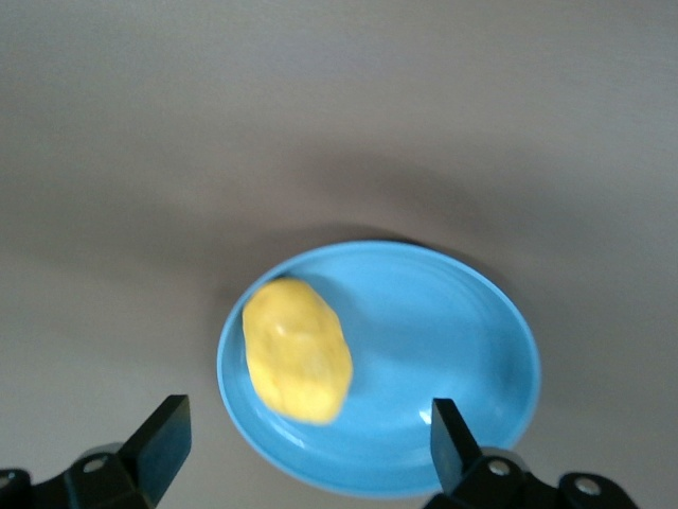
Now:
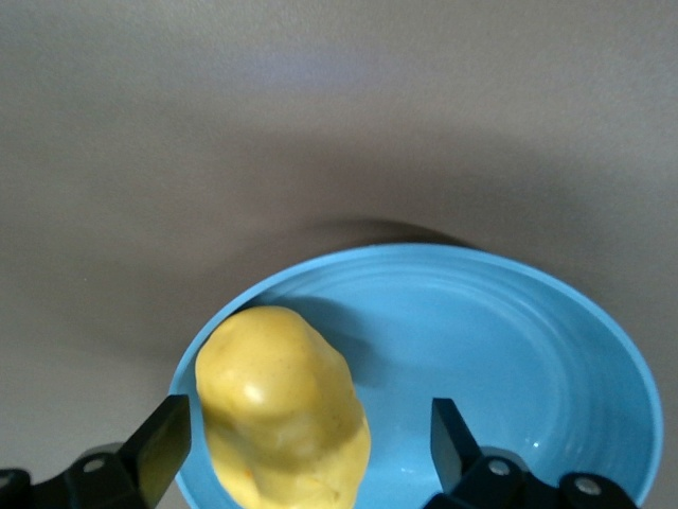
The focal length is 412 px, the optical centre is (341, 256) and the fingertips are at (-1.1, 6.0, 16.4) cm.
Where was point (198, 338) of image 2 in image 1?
[244, 295]
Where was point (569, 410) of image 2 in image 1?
[487, 363]
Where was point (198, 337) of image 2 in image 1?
[244, 294]
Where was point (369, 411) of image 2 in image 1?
[351, 350]
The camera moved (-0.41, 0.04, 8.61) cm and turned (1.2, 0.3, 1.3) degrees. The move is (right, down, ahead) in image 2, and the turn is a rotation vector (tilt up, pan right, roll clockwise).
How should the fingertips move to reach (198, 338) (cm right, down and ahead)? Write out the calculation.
Same point in image 1: (244, 295)
Lens distortion: small
Without the rotation = (244, 295) rotated by (-1.2, -0.3, -1.3) degrees = (243, 306)
Disparity in x = 243 - 198 = 45 px
Pixels from centre = 243 - 341 = -98 px
Depth = (focal length × move right - pixels from centre × move ahead) / disparity = (412 × (-0.41) - (-98) × 8.61) / 45 = (-168.92 - (-843.78)) / 45 = 674.86 / 45 = 15.0 cm
Right of the camera = (x - centre x) × depth / focal length = (198 - 341) × 15.0 / 412 = -5.2 cm
Down from the camera = (y - centre y) × depth / focal length = (338 - 256) × 15.0 / 412 = 3.0 cm
From the fingertips = (right, down, depth) - fingertips = (-5.2, 3.0, 15.0) - (-1.1, 6.0, 16.4) = (-4.1, -3.0, -1.4) cm
Would the fingertips close on that exact spot? no
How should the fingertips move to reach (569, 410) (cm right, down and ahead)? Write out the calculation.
Same point in image 1: (487, 363)
Lens distortion: small
Without the rotation = (487, 363) rotated by (-1.2, -0.3, -1.3) degrees = (488, 369)
Disparity in x = 488 - 569 = -81 px
Pixels from centre = 488 - 341 = 147 px
Depth = (focal length × move right - pixels from centre × move ahead) / disparity = (412 × (-0.41) - 147 × 8.61) / (-81) = (-168.92 - 1265.67) / (-81) = -1434.59 / (-81) = 17.7 cm
Right of the camera ≈ 9.9 cm
Down from the camera ≈ 6.8 cm
From the fingertips = (right, down, depth) - fingertips = (9.9, 6.8, 17.7) - (-1.1, 6.0, 16.4) = (11.0, 0.8, 1.3) cm
Would the fingertips close on that exact spot? no
